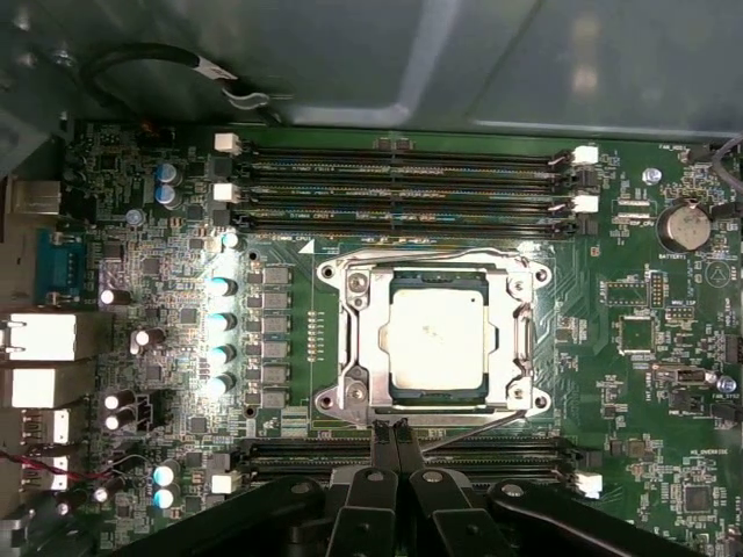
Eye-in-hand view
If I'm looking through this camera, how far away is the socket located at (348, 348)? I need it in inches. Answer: That's 7.9 inches.
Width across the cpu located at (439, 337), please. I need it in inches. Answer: 1.7 inches
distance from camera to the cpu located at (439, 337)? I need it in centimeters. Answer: Somewhere near 19.7 centimeters.
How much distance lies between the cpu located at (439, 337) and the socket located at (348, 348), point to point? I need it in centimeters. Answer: roughly 3.9 centimeters
